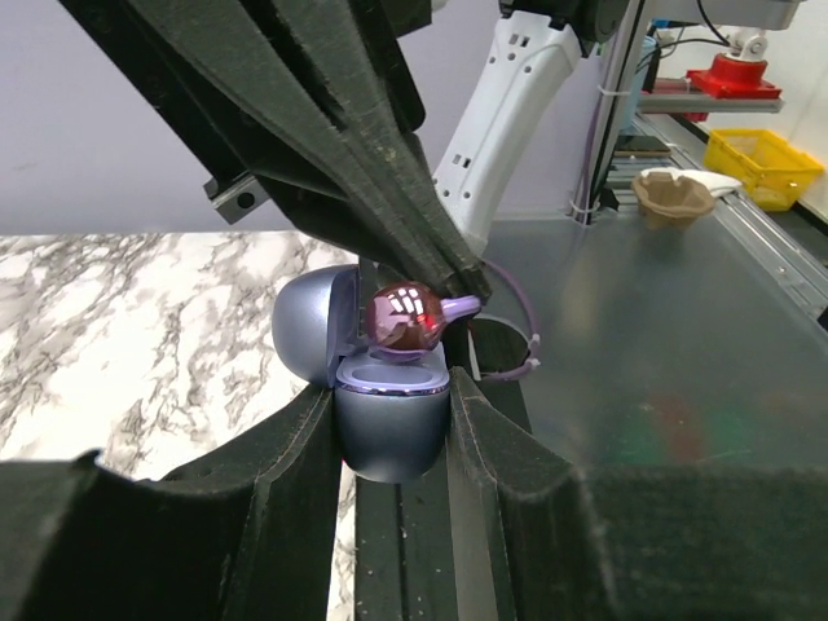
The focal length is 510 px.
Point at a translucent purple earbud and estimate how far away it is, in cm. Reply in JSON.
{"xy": [406, 317], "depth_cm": 11.4}
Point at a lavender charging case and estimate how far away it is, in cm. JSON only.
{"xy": [390, 406], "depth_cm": 10.9}
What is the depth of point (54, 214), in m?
0.707
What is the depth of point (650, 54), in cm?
97.4
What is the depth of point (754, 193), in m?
2.322
